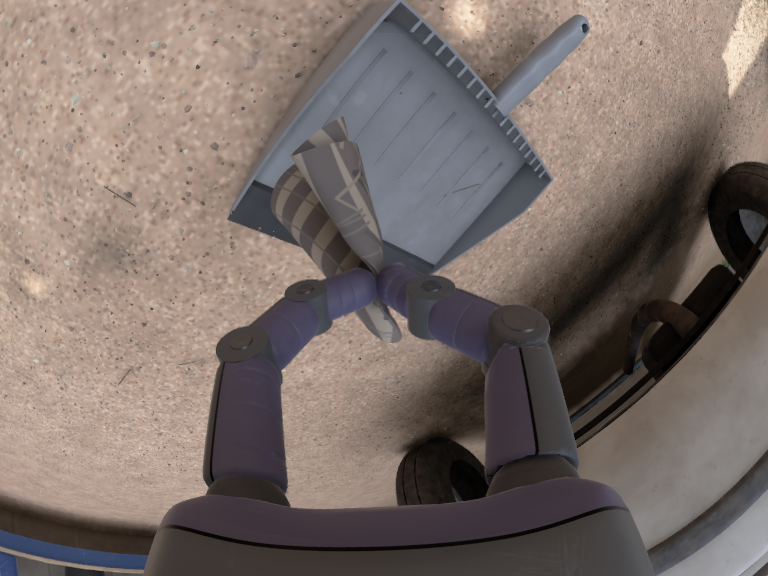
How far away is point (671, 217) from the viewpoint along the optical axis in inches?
25.13

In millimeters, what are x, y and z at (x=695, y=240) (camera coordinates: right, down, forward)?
(1357, -207, 937)

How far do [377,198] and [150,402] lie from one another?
0.439m

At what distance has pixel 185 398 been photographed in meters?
0.403

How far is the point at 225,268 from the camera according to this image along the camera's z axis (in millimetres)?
290

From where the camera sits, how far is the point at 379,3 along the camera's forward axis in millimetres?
162

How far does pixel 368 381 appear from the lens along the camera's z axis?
0.551 meters

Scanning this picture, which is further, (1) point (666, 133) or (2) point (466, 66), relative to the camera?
(1) point (666, 133)

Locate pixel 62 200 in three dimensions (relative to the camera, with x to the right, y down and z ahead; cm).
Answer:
(-27.0, -7.4, 16.9)

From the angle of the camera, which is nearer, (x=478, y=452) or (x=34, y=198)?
(x=34, y=198)

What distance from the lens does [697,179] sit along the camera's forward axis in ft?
1.870

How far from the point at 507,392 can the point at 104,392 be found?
0.520 metres

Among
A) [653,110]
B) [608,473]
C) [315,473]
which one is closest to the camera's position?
[608,473]

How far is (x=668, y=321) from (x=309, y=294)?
637 mm

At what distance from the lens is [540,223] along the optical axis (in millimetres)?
425

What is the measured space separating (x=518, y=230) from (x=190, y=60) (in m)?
0.419

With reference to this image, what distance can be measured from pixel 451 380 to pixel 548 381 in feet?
2.181

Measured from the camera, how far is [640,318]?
585 mm

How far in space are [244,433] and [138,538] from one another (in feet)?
7.355

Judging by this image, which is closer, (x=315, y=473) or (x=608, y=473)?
(x=608, y=473)

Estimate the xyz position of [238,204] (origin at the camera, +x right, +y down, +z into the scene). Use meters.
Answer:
(-0.123, -0.071, 0.249)

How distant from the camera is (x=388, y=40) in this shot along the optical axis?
7.76 inches

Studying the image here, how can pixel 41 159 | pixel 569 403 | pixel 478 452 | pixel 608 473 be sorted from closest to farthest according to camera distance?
pixel 41 159 < pixel 608 473 < pixel 478 452 < pixel 569 403
